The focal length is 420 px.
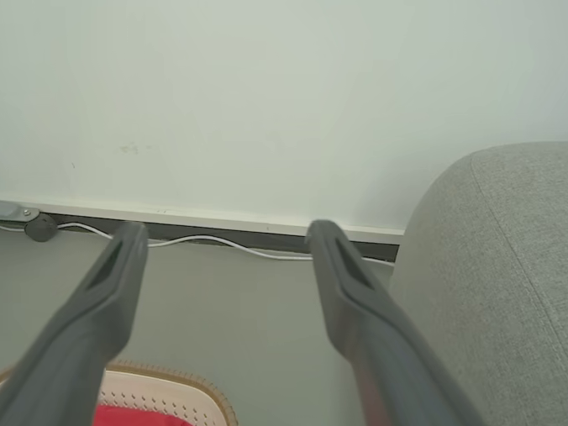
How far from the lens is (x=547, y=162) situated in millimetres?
395

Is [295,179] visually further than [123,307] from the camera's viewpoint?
Yes

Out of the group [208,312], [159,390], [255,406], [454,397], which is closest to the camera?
[454,397]

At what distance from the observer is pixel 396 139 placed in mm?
605

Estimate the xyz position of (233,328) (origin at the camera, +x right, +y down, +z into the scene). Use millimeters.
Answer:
(-74, 168, 604)

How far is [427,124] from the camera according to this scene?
589 mm

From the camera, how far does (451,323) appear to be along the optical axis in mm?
349

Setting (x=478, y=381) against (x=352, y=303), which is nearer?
(x=352, y=303)

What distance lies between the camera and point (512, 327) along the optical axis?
292 millimetres

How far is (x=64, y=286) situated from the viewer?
644 millimetres

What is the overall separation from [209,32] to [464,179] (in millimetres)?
348

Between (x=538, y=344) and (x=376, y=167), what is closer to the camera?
(x=538, y=344)

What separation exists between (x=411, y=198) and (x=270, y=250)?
0.781 feet

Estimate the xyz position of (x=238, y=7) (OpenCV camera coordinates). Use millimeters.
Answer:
(-56, -255, 506)

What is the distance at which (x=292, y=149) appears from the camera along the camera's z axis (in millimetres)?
627

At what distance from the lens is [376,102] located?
573mm

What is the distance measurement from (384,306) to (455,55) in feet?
1.709

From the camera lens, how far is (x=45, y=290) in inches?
25.14

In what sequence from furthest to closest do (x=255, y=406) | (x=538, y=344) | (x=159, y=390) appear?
(x=255, y=406)
(x=159, y=390)
(x=538, y=344)

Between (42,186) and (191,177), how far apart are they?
0.964 ft

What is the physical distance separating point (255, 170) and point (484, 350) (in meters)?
0.421

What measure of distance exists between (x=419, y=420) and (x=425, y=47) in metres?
0.534

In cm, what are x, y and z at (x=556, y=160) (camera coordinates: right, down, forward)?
(23.3, -4.6, 39.8)
